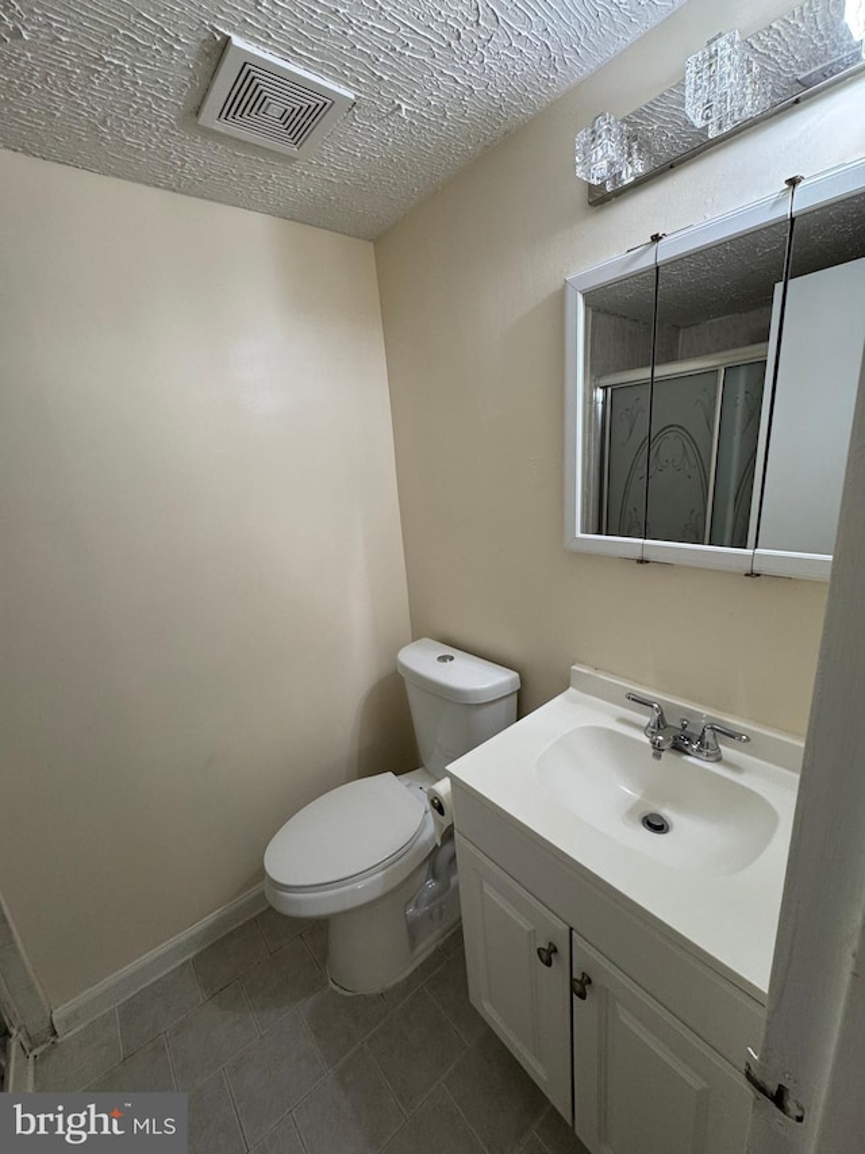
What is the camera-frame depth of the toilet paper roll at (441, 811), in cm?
109.6
